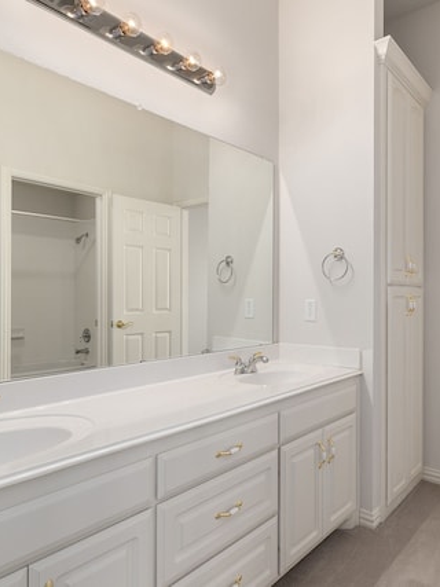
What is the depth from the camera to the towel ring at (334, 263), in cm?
235.5
